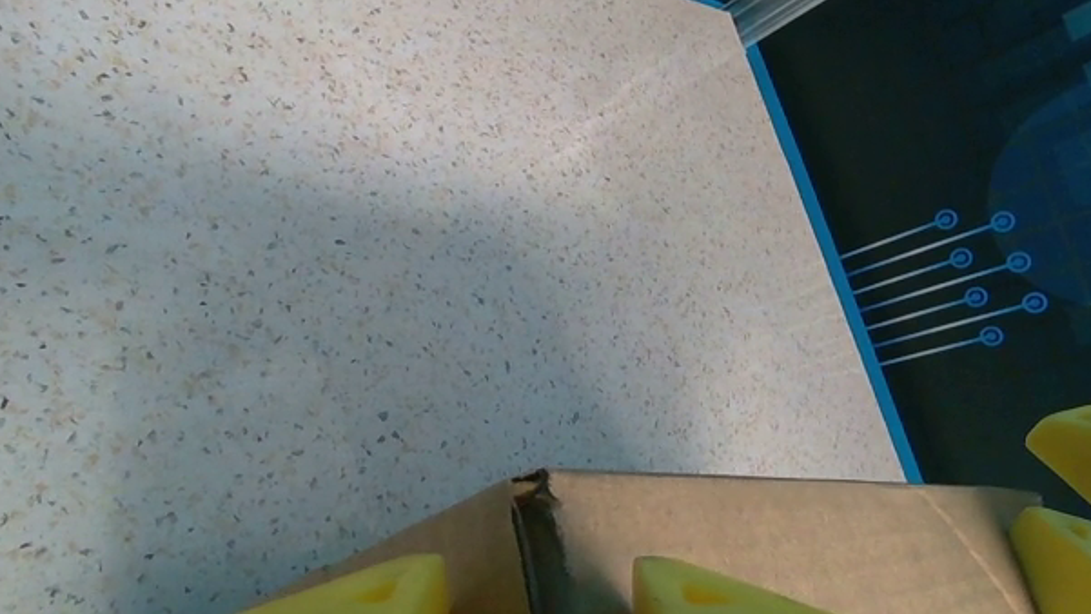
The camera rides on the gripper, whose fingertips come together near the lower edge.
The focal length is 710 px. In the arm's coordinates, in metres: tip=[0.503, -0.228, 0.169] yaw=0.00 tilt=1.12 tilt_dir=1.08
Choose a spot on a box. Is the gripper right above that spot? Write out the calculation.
Box: pixel (908, 560)
Going straight down, the gripper lands at: (536, 593)
Offset right in the image: about 0.116 m
Offset up in the image: about 0.015 m
Image right, in the arm's axes = (cos(yaw), sin(yaw)) = (cos(0.00), sin(0.00)) = (1.000, 0.000)
Image up, in the arm's axes = (-sin(yaw), cos(yaw)) = (0.000, 1.000)
Move = offset right * image right + offset up * image up = 0.116 * (1.000, 0.000) + 0.015 * (0.000, 1.000) = (0.116, 0.015) m
Goal = tip + move = (0.503, -0.228) + (0.116, 0.015) = (0.619, -0.213) m
Distance to move = sqrt(0.116^2 + 0.015^2) = 0.117 m
Lined up (within 0.02 m)? 0.117 >= 0.02, so no
